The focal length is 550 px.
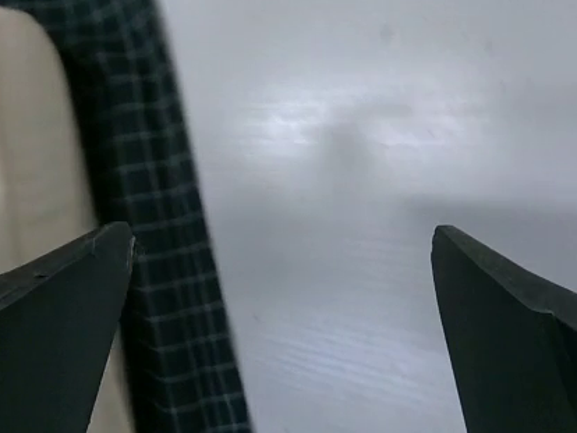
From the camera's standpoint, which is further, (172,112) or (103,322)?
(172,112)

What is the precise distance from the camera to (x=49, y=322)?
0.106 meters

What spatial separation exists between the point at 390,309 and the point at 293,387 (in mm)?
72

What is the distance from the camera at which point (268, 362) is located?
0.300m

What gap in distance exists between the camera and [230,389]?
0.311m

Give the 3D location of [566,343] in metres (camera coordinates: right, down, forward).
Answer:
(0.039, 0.018, 0.076)

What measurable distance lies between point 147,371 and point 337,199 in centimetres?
14.9

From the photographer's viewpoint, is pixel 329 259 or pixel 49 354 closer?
pixel 49 354

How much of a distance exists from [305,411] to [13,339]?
22.2cm

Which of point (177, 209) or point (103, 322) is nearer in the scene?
point (103, 322)

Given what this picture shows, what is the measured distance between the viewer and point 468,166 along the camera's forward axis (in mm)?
236

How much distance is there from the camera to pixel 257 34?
0.912ft

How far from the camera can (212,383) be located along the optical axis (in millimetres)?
313

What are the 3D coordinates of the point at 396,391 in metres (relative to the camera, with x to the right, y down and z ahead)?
(0.051, 0.083, 0.267)

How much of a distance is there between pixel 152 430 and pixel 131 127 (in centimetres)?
17.2

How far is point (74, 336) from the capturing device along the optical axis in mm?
118

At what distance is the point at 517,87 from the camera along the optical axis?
0.728ft

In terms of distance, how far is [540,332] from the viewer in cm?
8.4

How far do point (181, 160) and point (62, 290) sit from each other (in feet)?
0.671

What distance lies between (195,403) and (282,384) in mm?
53

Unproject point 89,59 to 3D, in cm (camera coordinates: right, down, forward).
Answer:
(-11.8, -9.4, 32.0)
